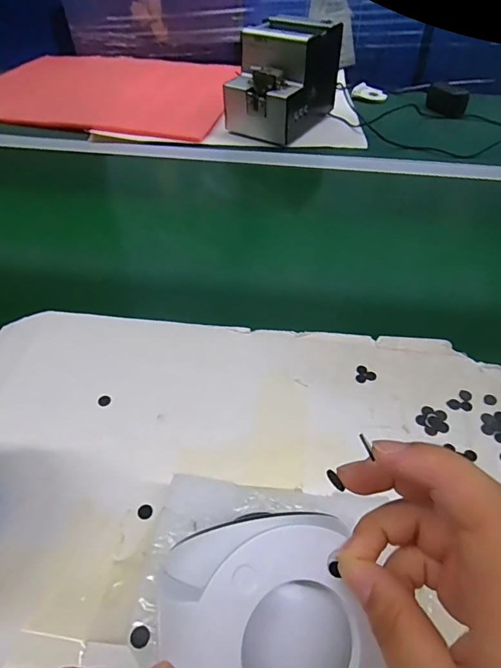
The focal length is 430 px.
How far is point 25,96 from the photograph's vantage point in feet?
3.039

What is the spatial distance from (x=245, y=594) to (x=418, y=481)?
0.278ft

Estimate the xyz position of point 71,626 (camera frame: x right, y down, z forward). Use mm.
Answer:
(-109, 178, 261)

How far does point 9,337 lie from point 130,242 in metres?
0.804

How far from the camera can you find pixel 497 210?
1075 millimetres

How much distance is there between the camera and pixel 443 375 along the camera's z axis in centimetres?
39.4

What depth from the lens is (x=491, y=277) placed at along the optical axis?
1094 millimetres

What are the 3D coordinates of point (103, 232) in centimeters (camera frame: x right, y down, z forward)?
(-38.8, -26.7, 113.3)

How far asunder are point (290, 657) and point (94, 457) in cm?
21.9

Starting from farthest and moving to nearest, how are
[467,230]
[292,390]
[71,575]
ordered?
1. [467,230]
2. [292,390]
3. [71,575]

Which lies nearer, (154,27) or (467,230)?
(154,27)

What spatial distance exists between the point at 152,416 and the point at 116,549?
105 mm

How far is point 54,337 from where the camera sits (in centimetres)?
41.7

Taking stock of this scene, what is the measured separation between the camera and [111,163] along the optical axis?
104.4cm

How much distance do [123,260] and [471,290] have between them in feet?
3.080

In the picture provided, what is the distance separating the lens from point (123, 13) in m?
0.974

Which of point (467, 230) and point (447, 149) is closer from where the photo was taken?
point (447, 149)

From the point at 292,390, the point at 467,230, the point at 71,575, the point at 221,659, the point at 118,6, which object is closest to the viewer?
the point at 221,659

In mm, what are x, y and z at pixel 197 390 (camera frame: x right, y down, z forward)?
(-46, 50, 375)

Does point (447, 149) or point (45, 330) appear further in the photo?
point (447, 149)

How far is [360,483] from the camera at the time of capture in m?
0.164

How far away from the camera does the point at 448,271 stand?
1158mm

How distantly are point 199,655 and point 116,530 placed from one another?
16.4 centimetres
